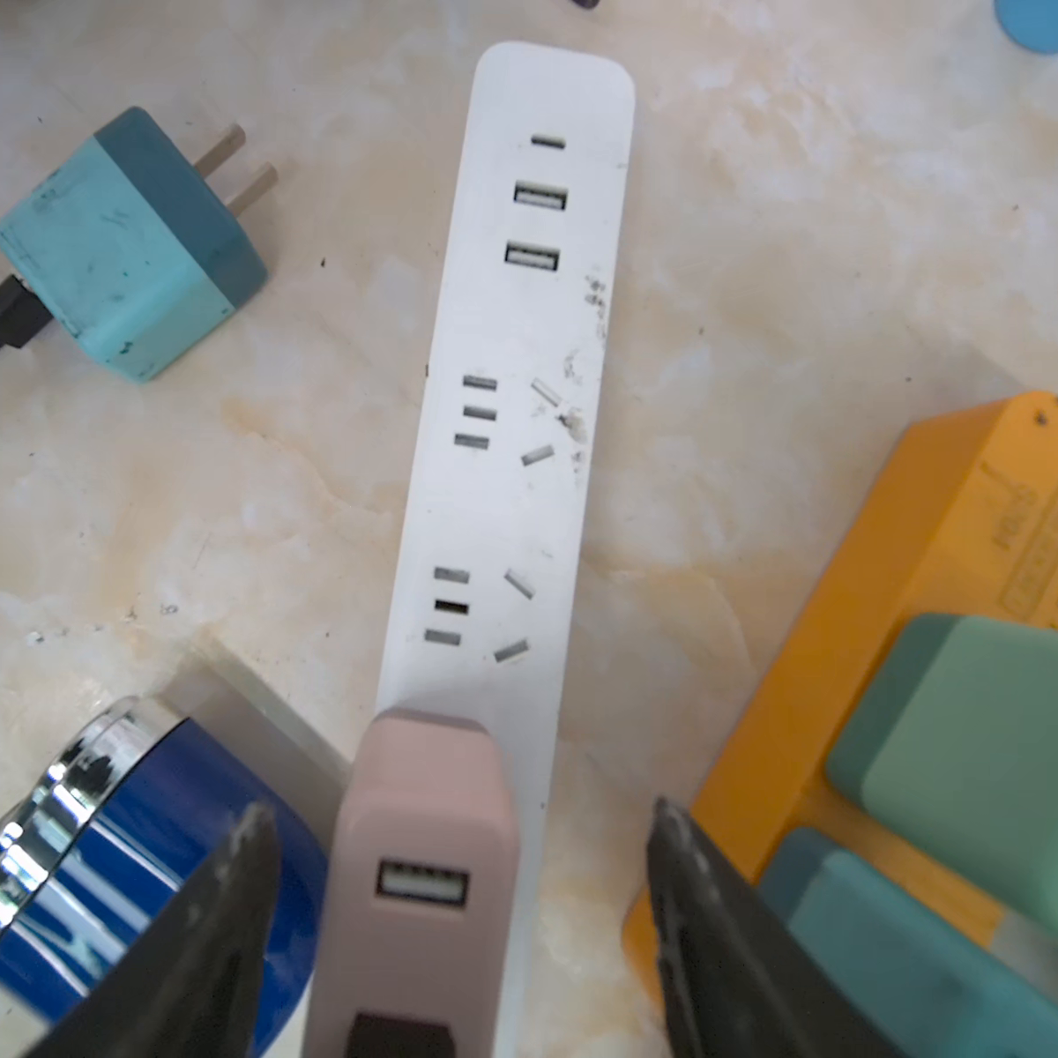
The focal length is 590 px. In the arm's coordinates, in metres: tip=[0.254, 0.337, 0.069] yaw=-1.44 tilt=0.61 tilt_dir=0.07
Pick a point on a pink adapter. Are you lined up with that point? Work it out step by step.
Pink adapter: pixel (416, 780)
Going straight down, the gripper lands at: (466, 845)
Gap right in the picture: about -0.008 m
Gap up in the picture: about 0.012 m
Picture right, in the arm's axes = (cos(yaw), sin(yaw)) = (cos(-1.44), sin(-1.44)) = (0.130, -0.991)
Picture up, in the arm's axes = (-sin(yaw), cos(yaw)) = (0.991, 0.130)
Move = gap right * picture right + gap up * picture up = -0.008 * (0.130, -0.991) + 0.012 * (0.991, 0.130) = (0.011, 0.009) m
New position = tip + move = (0.254, 0.337) + (0.011, 0.009) = (0.265, 0.346) m
Length of the move = sqrt(0.011^2 + 0.009^2) = 0.014 m
Lined up (within 0.02 m)? 0.014 < 0.02, so yes
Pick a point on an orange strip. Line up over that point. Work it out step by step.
Orange strip: pixel (919, 567)
Going straight down, the gripper lands at: (466, 845)
Gap right in the picture: about 0.101 m
Gap up in the picture: about 0.044 m
Picture right, in the arm's axes = (cos(yaw), sin(yaw)) = (cos(-1.44), sin(-1.44)) = (0.130, -0.991)
Picture up, in the arm's axes = (-sin(yaw), cos(yaw)) = (0.991, 0.130)
Move = gap right * picture right + gap up * picture up = 0.101 * (0.130, -0.991) + 0.044 * (0.991, 0.130) = (0.057, -0.094) m
New position = tip + move = (0.254, 0.337) + (0.057, -0.094) = (0.311, 0.243) m
Length of the move = sqrt(0.057^2 + (-0.094)^2) = 0.110 m
Lined up to begin with (within 0.02 m)? 0.110 >= 0.02, so no
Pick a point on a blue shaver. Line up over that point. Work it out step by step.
Blue shaver: pixel (147, 806)
Going straight down, the gripper lands at: (466, 845)
Gap right in the picture: about -0.063 m
Gap up in the picture: about -0.002 m
Picture right, in the arm's axes = (cos(yaw), sin(yaw)) = (cos(-1.44), sin(-1.44)) = (0.130, -0.991)
Picture up, in the arm's axes = (-sin(yaw), cos(yaw)) = (0.991, 0.130)
Move = gap right * picture right + gap up * picture up = -0.063 * (0.130, -0.991) + (-0.002) * (0.991, 0.130) = (-0.010, 0.062) m
New position = tip + move = (0.254, 0.337) + (-0.010, 0.062) = (0.244, 0.399) m
Length of the move = sqrt((-0.010)^2 + 0.062^2) = 0.063 m
Lined up to begin with (within 0.02 m)? 0.063 >= 0.02, so no
